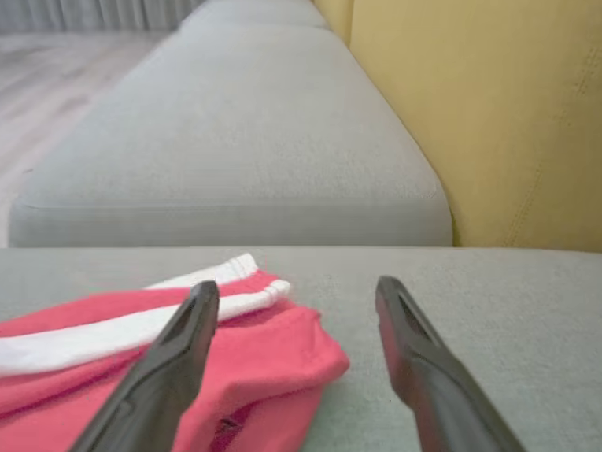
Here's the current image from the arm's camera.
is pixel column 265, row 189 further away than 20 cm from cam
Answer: Yes.
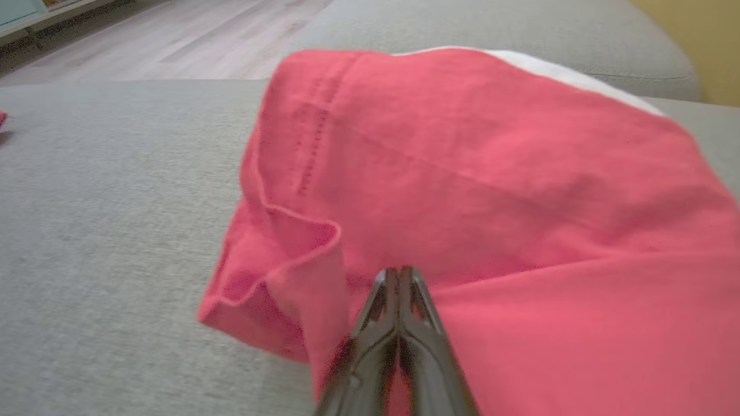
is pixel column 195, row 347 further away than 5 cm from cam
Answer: Yes.
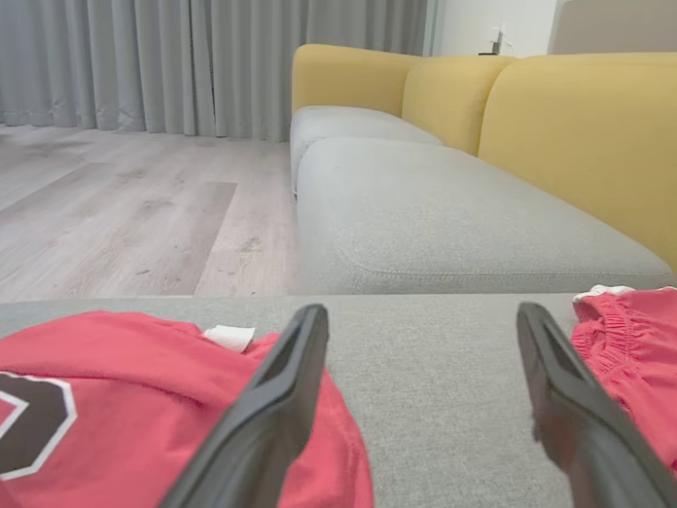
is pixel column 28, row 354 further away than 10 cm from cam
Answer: Yes.
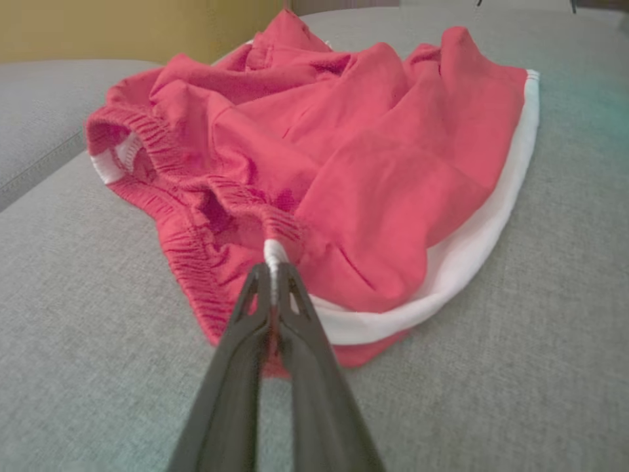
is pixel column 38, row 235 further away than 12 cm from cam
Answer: Yes.
